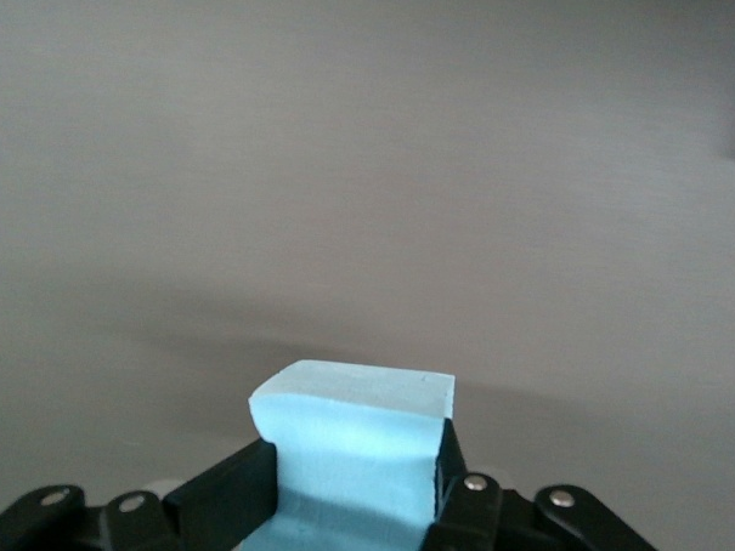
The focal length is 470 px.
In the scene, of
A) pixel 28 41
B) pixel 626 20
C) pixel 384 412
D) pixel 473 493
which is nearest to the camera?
pixel 473 493

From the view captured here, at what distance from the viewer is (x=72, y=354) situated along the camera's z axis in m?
0.319

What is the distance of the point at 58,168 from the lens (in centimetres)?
30.8

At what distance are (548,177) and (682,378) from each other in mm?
146

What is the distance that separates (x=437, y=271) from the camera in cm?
28.7

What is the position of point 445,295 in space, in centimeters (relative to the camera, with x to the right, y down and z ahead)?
(4.8, 1.2, 28.8)

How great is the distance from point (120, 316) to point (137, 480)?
0.115 m

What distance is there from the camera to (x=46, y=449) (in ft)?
1.073

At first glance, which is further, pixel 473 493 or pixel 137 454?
pixel 137 454

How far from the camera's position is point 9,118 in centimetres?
30.8

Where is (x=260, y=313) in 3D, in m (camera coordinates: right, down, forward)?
(-0.068, 0.025, 0.302)

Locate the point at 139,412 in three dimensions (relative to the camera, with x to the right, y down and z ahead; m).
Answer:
(-0.155, 0.093, 0.317)

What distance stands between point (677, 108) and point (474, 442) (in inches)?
9.09

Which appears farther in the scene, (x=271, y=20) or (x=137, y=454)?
(x=137, y=454)

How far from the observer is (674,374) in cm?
27.7

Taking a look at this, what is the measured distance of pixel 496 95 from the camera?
27.5cm

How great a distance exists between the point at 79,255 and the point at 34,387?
10.0 cm

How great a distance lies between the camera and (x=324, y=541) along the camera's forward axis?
149mm

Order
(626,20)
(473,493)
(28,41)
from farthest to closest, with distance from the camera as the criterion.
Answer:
(28,41) → (626,20) → (473,493)

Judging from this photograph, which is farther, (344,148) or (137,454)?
(137,454)

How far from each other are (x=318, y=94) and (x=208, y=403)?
0.211 metres

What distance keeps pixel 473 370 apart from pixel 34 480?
1.034ft

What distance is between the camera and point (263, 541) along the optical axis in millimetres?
147
